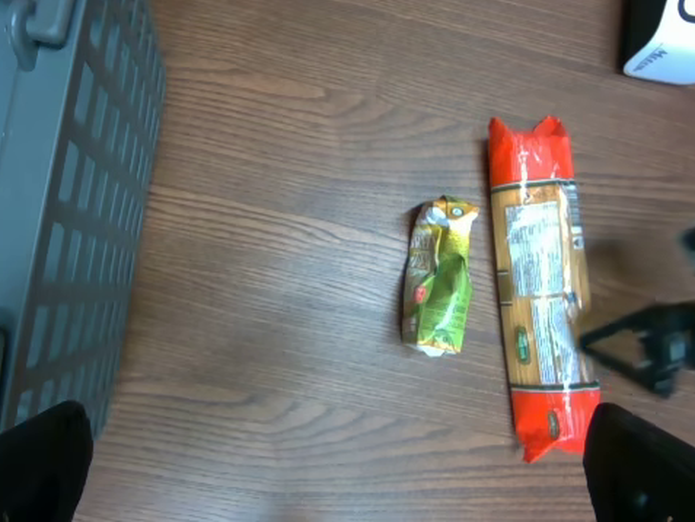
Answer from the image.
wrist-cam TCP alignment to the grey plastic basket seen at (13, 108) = Left: 115 mm, up: 47 mm
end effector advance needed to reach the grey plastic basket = 107 mm
